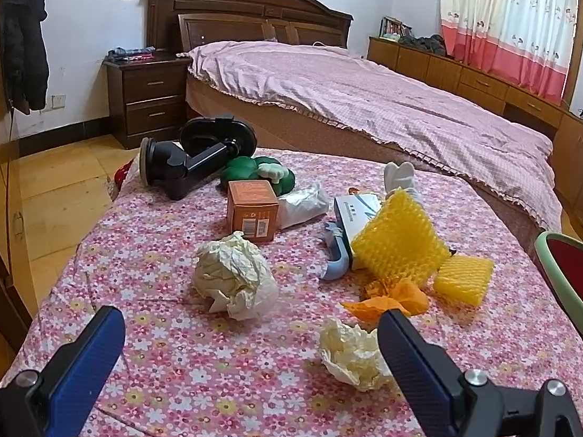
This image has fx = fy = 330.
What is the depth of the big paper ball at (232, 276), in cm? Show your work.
Real size: about 6.9 cm
Edges: (209, 241), (258, 317)
Apparent size = sqrt((258 - 209)^2 + (317 - 241)^2) = 90 px
Distance from the camera = focal length * real size / apparent size = 330 * 6.9 / 90 = 25.3 cm
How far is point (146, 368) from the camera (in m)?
0.201
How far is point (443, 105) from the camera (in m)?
1.522
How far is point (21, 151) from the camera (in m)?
1.636
